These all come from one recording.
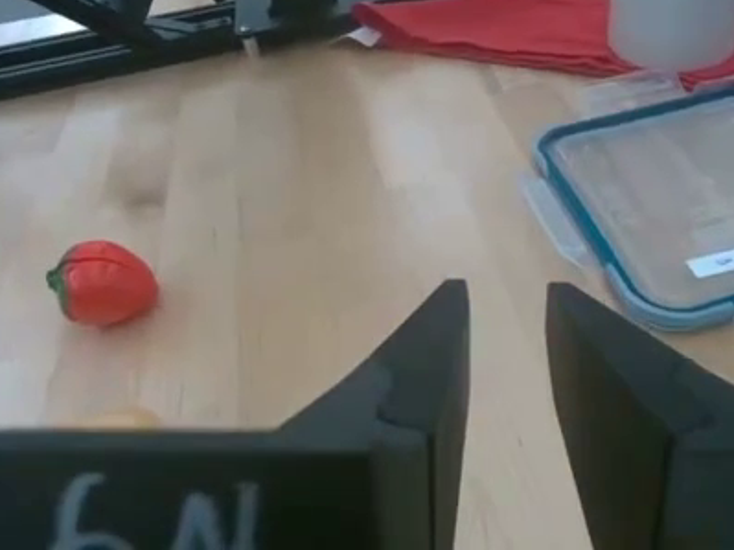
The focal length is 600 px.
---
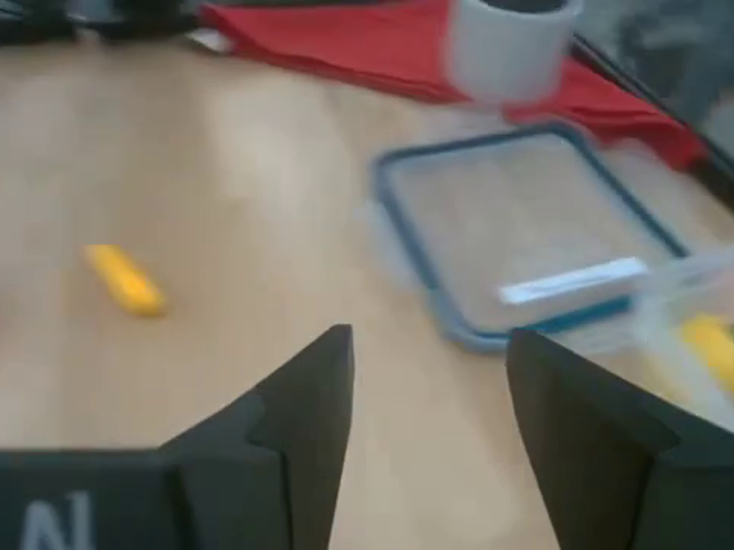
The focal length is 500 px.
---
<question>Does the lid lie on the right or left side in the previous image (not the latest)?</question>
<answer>right</answer>
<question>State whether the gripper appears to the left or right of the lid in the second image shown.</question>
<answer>left</answer>
